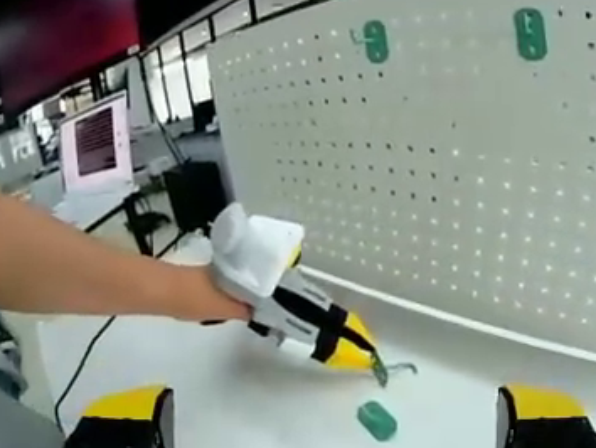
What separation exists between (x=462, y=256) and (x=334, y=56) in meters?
0.258

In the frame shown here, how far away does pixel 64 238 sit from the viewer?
24.7 cm

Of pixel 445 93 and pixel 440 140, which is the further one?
pixel 440 140

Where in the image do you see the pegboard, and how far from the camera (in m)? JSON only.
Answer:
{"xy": [548, 182], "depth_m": 0.251}

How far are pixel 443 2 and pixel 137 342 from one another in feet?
1.809

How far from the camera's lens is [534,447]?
60 mm

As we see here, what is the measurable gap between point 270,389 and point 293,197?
265 mm

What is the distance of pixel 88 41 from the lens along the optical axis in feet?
1.983

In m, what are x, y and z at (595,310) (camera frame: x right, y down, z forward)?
(0.286, 0.086, 0.249)

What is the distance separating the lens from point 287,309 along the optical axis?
34.5cm

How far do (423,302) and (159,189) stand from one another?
13.468ft

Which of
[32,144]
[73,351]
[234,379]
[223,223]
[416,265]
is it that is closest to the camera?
[223,223]

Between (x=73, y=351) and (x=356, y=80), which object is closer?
(x=356, y=80)

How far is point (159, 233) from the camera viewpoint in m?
3.060

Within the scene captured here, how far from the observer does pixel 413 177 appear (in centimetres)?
35.3

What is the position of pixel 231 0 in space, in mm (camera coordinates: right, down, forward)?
(-1012, -3128, 4252)

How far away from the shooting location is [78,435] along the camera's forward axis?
6.9cm

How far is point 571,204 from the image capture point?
9.45 inches
